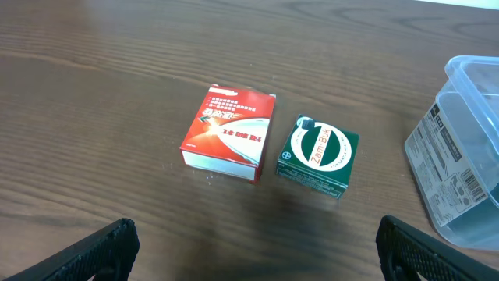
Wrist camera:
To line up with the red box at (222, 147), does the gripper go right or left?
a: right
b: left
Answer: b
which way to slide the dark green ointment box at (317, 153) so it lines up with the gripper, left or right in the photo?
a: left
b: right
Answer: a
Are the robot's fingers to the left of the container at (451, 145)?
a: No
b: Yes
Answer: b
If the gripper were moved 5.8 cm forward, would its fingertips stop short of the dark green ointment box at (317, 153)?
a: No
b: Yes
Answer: b
